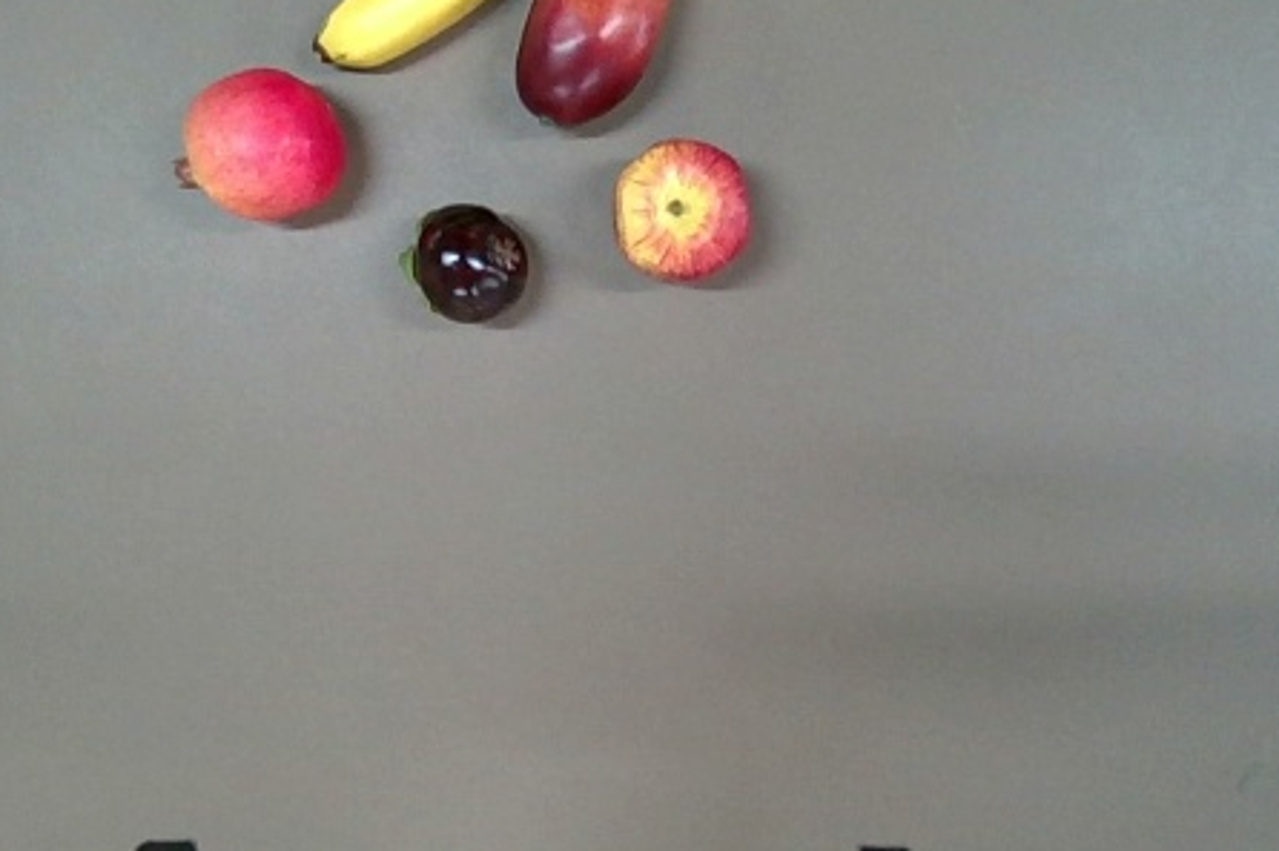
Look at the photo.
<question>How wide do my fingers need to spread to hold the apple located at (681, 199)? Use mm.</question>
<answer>I'd estimate 66 millimetres.</answer>
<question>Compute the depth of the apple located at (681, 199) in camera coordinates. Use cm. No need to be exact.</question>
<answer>Estimated at 54 centimetres.</answer>
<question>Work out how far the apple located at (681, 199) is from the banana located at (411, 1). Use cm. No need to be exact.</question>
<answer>They're about 17 centimetres apart.</answer>
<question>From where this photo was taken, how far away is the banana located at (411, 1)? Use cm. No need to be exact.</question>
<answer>Estimated at 56 centimetres.</answer>
